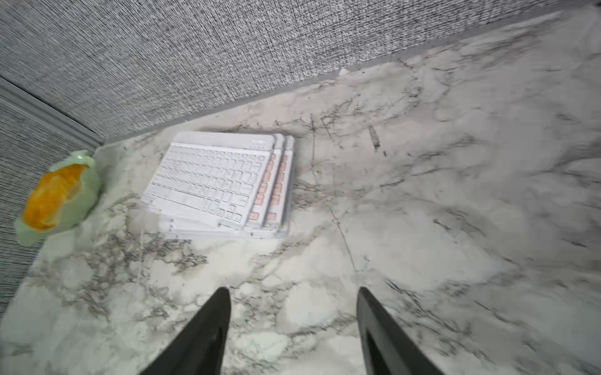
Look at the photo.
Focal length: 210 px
(1) please estimate depth for the surface at [329, 145]
Roughly is fine. Answer in a sentence.
Solution: Its depth is about 35 cm.
(2) Say the depth of the surface at [265, 219]. Roughly is fine. Tell me briefly.
Solution: 30 cm from the camera.
(3) Could you estimate how far the surface at [103, 50] is from the camera? Roughly is fine. Tell me briefly.
Solution: Roughly 45 cm.
(4) Length of the straight line joining the surface at [329, 145] and the surface at [80, 19]? Roughly is fine. Answer in a sentence.
Solution: They're about 53 cm apart.
